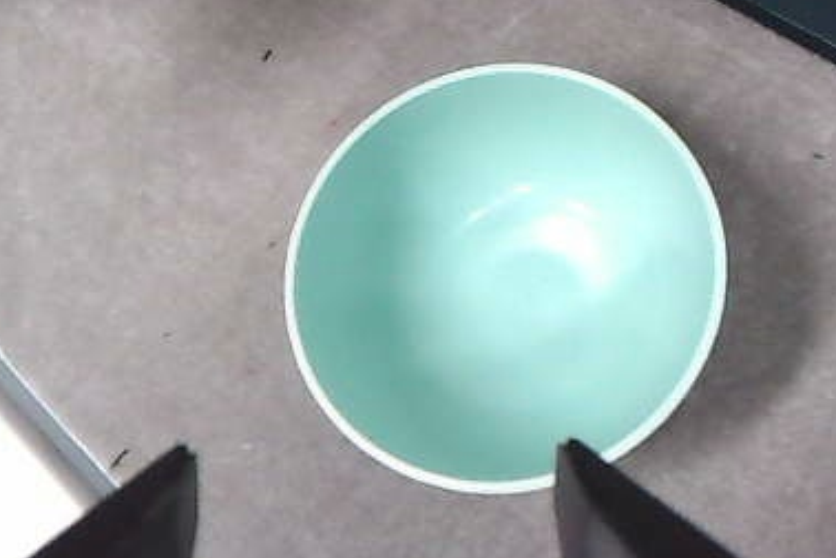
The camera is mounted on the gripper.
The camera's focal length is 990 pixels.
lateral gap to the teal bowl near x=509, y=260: Right: 2 in
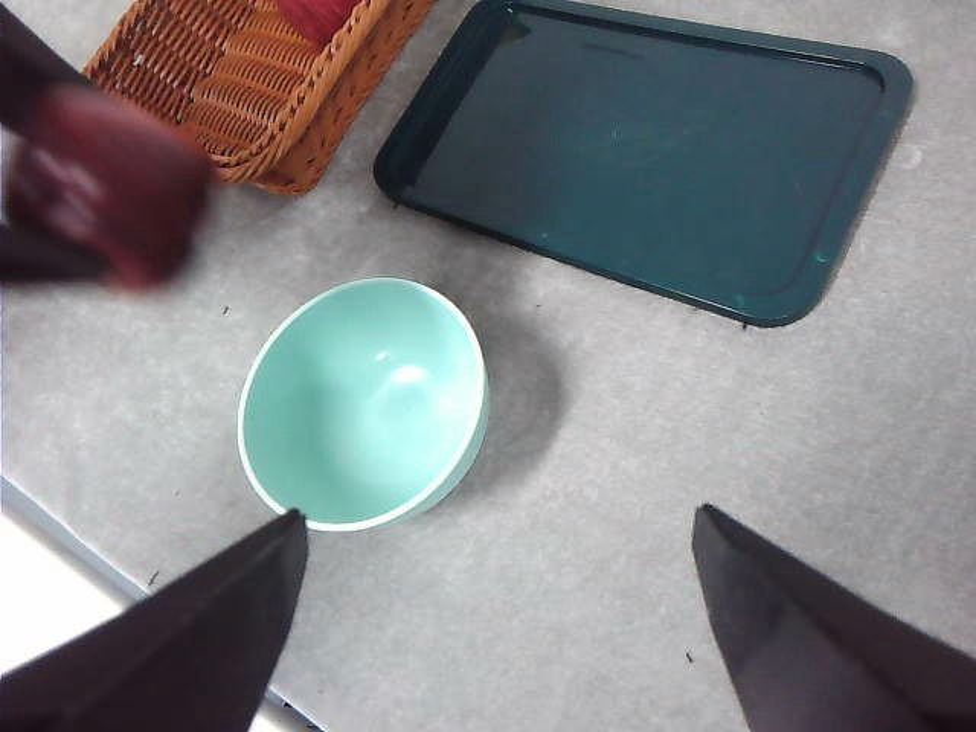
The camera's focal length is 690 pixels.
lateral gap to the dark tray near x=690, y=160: Right: 4 in
